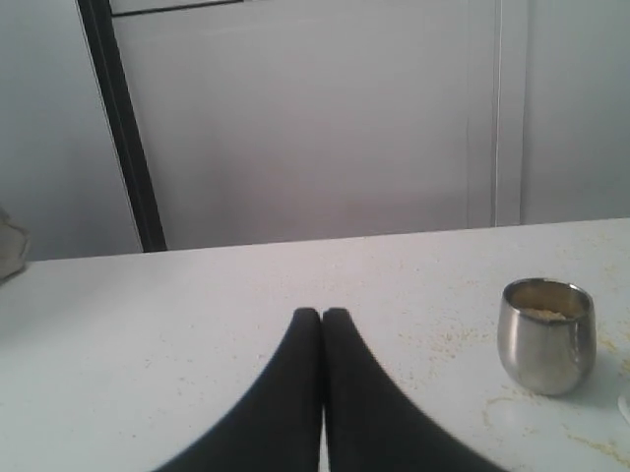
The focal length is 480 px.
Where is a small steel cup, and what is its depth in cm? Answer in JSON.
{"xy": [545, 338], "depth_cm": 37.4}
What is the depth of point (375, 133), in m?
1.05
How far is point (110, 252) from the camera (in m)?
1.12
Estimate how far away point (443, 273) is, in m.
0.61
